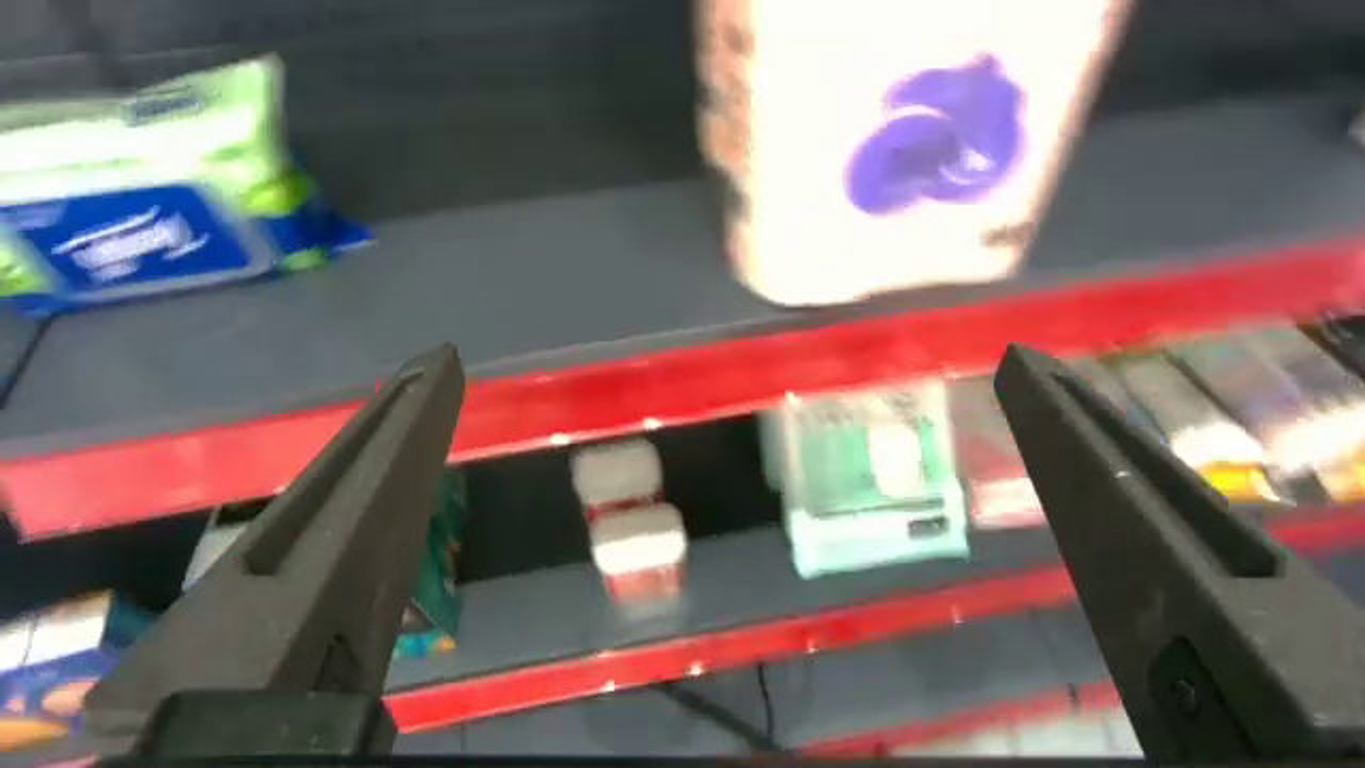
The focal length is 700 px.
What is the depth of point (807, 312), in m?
0.346
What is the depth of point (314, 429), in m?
0.329
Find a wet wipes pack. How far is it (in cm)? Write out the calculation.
Position in the image: (148, 182)
Edges: (151, 87), (188, 289)
Span in pixels = sqrt((188 - 151)^2 + (289 - 87)^2) = 205 px
Real span: about 9.9 cm
Depth = focal length * real span / span in pixels = 700 * 9.9 / 205 = 33.8 cm
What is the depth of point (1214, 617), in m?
0.075
